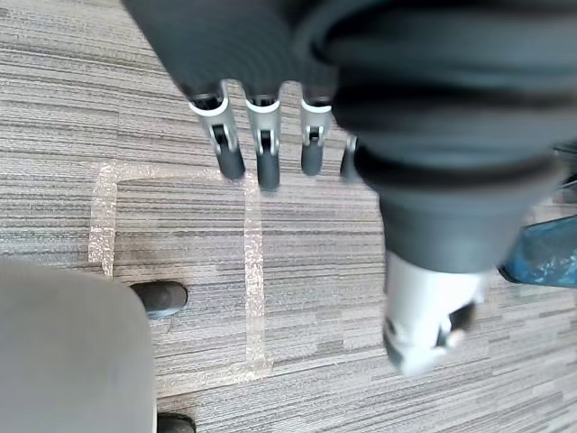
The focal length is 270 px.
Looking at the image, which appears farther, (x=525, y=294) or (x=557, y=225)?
(x=525, y=294)

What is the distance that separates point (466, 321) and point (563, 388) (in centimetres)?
122.4

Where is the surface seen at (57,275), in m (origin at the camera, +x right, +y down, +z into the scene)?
(-0.165, 0.036, 0.187)

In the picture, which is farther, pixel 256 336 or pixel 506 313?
pixel 506 313

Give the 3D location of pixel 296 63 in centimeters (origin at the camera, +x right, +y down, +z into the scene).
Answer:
(0.0, -4.8, 8.2)

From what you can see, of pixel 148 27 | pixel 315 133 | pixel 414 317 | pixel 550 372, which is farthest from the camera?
pixel 550 372

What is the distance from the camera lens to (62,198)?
0.481 m

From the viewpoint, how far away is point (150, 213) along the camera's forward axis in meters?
0.525

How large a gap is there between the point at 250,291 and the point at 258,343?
0.105 meters

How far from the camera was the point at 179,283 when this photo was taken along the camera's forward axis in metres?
0.521

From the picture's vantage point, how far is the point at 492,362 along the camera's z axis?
781 millimetres

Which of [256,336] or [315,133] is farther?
[256,336]

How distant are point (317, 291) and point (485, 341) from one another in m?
0.552

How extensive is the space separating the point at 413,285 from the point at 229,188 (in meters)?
0.526

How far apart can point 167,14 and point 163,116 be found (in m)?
0.571

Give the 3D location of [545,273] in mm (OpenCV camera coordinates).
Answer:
(644, 129, 702)

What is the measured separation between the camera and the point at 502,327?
81.8 cm

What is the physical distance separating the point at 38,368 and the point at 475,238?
0.221 metres

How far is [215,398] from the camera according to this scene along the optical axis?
0.518 metres

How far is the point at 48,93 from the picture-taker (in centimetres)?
49.1

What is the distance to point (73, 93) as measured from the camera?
505mm

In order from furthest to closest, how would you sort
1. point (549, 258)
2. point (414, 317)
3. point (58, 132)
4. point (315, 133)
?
point (549, 258)
point (58, 132)
point (315, 133)
point (414, 317)

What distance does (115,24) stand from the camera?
0.546 m
